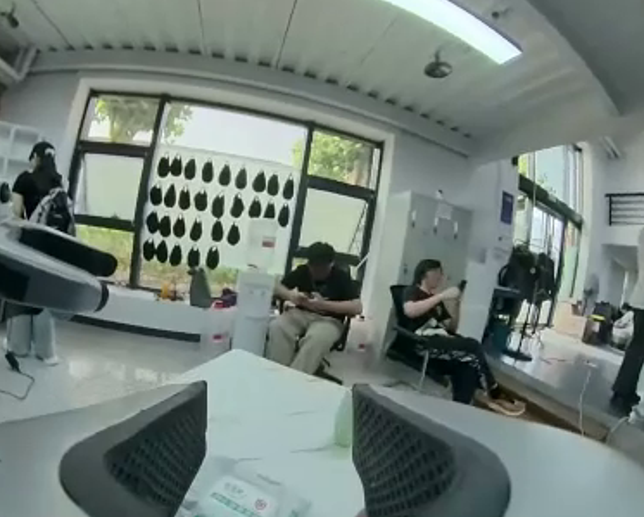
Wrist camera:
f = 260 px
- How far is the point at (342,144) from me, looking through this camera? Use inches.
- about 118.8 inches
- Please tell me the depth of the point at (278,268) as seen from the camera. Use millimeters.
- about 2859 millimeters
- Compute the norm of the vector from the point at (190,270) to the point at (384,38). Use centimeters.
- about 271.0 centimeters
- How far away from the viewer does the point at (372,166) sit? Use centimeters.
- about 315.2 centimeters
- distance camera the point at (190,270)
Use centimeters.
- about 239.2 centimeters
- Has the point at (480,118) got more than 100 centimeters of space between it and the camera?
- yep
